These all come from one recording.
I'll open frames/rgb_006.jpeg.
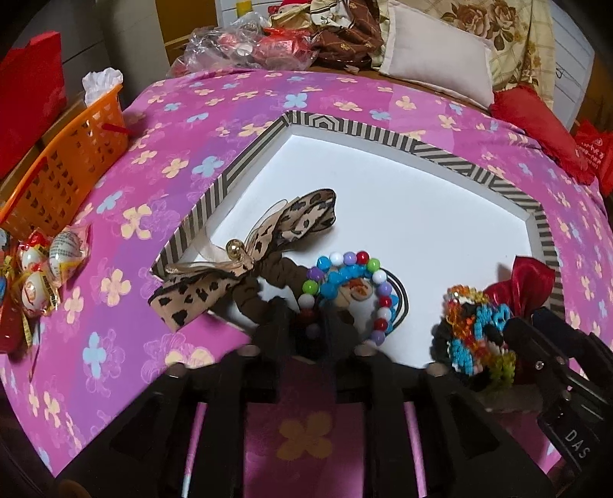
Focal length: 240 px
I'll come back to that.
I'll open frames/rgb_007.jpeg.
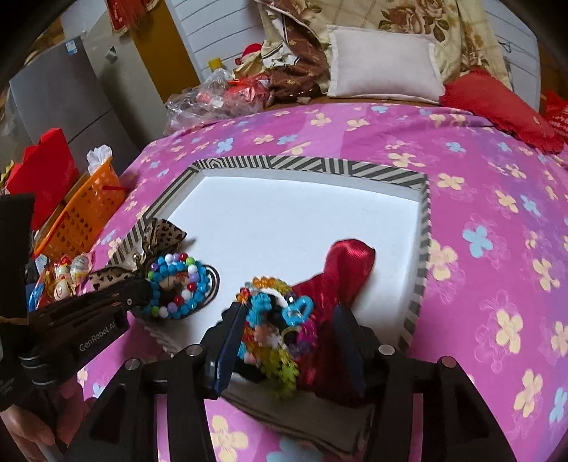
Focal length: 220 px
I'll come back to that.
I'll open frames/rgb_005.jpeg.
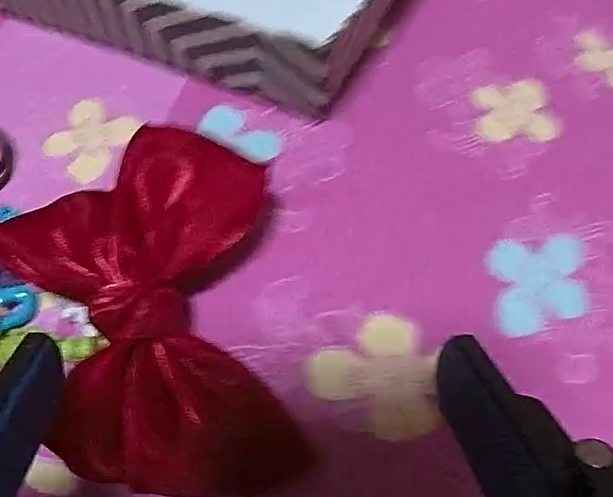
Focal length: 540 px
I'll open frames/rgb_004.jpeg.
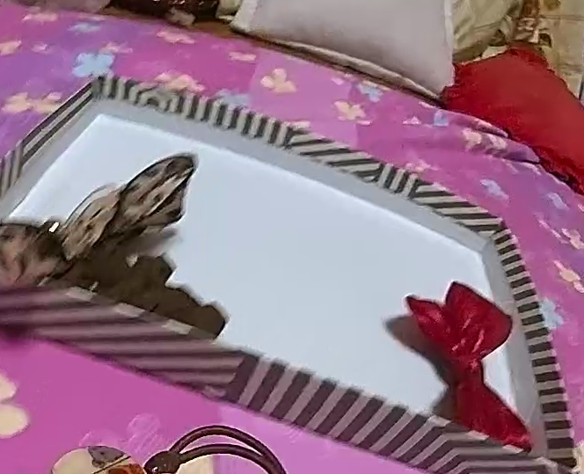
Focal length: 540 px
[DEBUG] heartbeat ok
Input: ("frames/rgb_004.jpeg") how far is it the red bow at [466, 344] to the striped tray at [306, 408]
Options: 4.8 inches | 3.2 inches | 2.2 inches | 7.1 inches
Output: 4.8 inches
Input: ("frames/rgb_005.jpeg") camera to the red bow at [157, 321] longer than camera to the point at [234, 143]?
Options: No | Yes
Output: No
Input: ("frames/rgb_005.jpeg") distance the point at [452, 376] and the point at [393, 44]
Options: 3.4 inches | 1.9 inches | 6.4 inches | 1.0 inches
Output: 6.4 inches
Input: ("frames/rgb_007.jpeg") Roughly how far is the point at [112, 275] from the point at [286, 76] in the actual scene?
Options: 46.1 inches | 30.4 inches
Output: 30.4 inches
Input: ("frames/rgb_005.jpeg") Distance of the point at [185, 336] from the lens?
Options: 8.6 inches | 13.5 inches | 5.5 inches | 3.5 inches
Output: 5.5 inches
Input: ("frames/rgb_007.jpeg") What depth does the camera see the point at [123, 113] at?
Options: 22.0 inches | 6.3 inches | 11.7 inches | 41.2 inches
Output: 41.2 inches
